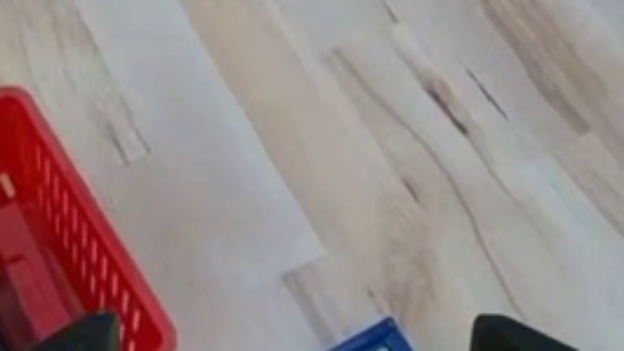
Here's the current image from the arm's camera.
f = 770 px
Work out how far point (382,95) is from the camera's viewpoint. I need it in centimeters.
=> ~34.3 cm
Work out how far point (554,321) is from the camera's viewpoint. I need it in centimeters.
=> ~30.0 cm
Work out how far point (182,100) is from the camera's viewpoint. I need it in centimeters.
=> ~32.9 cm
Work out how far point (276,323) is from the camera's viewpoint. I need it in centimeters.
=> ~28.5 cm
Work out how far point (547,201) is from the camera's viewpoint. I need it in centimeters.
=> ~32.6 cm
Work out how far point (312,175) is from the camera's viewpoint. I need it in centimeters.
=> ~31.8 cm
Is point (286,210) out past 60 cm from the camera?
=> no
